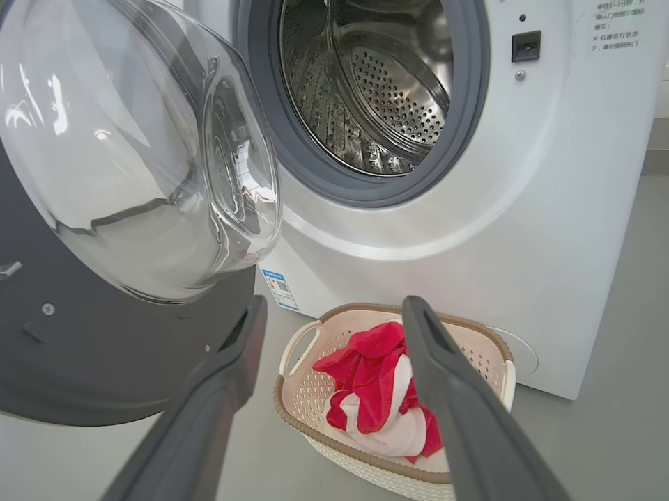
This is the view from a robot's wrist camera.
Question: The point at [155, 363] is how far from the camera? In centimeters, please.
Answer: about 26.2 centimeters

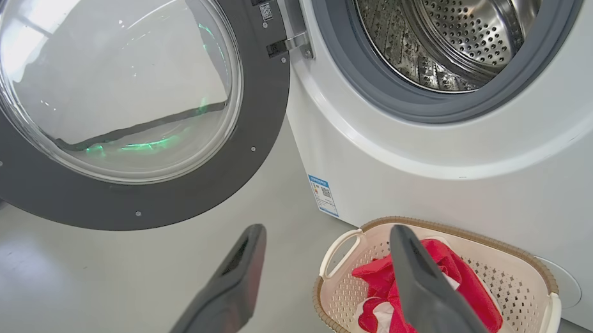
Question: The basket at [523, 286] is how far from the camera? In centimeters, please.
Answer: about 38.8 centimeters

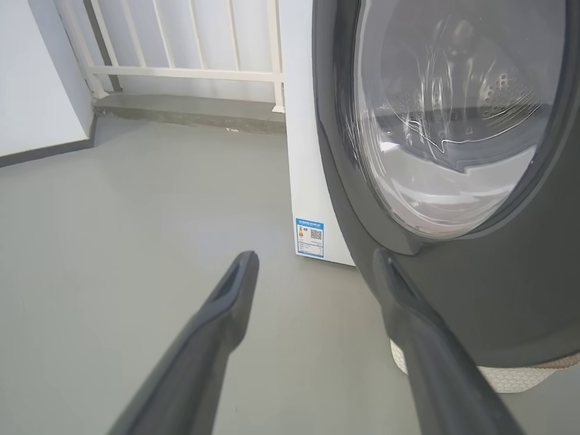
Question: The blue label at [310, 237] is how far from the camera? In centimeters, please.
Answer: about 68.3 centimeters

